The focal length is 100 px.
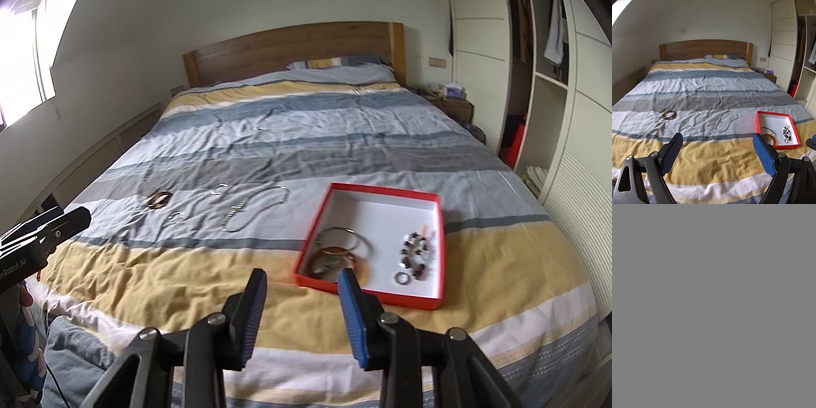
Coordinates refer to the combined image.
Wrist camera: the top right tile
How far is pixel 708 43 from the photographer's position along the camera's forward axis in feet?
5.366

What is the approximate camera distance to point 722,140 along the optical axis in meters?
0.369

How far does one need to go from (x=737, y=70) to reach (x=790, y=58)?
102.2 centimetres

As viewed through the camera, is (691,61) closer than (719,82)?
No

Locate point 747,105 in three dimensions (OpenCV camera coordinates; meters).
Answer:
(0.211, 0.018, 0.594)

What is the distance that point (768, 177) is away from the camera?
217mm

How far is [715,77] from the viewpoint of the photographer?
3.488ft

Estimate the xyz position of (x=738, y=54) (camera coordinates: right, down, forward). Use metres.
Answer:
(0.489, -0.957, 1.769)

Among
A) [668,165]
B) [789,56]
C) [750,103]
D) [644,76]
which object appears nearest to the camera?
[668,165]

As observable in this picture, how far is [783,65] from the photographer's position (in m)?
1.451

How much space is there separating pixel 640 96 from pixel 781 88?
214.5 centimetres

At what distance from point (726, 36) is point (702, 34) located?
1.524ft

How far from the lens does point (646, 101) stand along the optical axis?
603 mm

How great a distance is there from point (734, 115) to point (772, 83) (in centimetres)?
79.2

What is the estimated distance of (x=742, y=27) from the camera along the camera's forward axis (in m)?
1.521

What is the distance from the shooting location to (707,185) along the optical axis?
21.3cm

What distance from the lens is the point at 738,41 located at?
5.387 ft

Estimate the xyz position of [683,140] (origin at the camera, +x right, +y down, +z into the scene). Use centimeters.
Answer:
(-12.1, 15.3, 36.3)

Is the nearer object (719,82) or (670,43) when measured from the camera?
(719,82)

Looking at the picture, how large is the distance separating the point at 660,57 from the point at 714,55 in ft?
3.648

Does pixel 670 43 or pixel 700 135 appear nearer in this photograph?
pixel 700 135

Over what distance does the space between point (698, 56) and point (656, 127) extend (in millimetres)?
1673

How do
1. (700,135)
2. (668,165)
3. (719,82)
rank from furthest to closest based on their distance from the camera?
(719,82)
(700,135)
(668,165)
